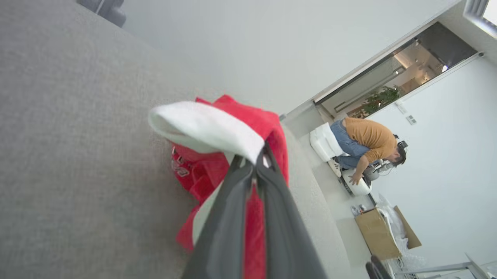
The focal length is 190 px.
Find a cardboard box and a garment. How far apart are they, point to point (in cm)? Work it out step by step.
Cardboard box: pixel (373, 227), depth ≈ 184.4 cm
Garment: pixel (371, 135), depth ≈ 202.2 cm
Offset in the image plane ≈ 92.6 cm
Depth offset = 202.2 - 184.4 = 17.8 cm
Straight-line distance = √(offset in the image plane² + depth offset²) = √(92.6² + 17.8²) = 94.3 cm
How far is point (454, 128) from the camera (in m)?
2.435
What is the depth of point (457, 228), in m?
2.058
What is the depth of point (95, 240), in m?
0.124
